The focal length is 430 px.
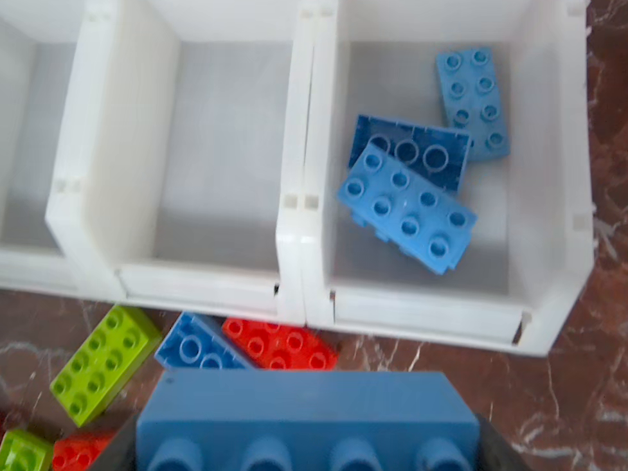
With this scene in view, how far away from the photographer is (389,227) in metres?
0.22

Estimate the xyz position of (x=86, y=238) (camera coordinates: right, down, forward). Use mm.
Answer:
(-118, 1, 222)

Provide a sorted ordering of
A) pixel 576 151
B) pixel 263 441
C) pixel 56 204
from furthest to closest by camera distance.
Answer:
pixel 56 204, pixel 576 151, pixel 263 441

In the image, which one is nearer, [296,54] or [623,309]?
[296,54]

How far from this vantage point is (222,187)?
284 mm

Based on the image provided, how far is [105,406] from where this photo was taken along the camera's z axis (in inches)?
11.22

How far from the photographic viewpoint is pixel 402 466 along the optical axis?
83mm

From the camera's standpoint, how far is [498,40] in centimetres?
26.2

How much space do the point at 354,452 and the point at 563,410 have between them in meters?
0.22

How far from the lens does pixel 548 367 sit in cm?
25.2

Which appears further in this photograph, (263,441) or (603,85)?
(603,85)

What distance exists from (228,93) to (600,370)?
0.27m

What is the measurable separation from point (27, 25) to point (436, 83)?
0.28 m

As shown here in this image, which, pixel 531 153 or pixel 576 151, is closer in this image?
pixel 576 151

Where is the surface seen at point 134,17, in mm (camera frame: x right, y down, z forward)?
(-104, -118, 236)

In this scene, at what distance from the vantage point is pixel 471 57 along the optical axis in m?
0.25

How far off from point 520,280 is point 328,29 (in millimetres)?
157

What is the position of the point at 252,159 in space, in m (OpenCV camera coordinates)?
(-0.041, -0.048, 0.282)

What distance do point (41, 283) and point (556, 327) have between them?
28.3cm

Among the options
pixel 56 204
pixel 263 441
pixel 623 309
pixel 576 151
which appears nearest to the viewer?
pixel 263 441

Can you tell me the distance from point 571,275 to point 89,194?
0.740ft

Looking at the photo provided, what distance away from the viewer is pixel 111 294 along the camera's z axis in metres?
0.26

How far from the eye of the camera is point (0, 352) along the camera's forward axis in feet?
1.00
